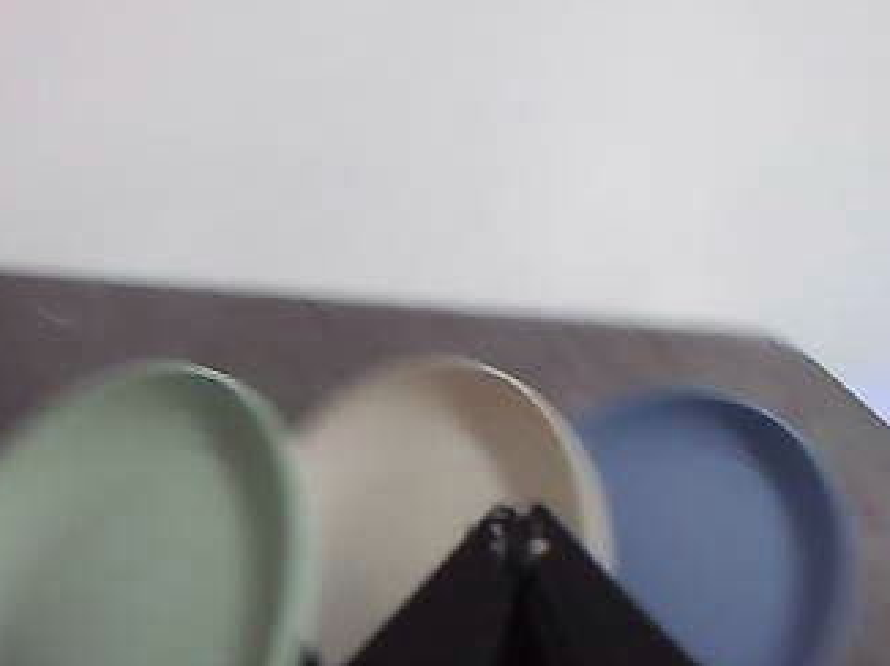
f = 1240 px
How far in the gripper's pointing direction does the green plate at (110,574) lie beyond the fingertips?
Answer:
Approx. 28.4 cm
State the up/down offset of the green plate at (110,574) from the gripper's pointing line in the gripper frame.
Answer:
Down: 18.7 cm
Tell me the sideways distance I'd have to cover to line up with the green plate at (110,574).
Answer:
Left: 15.2 cm
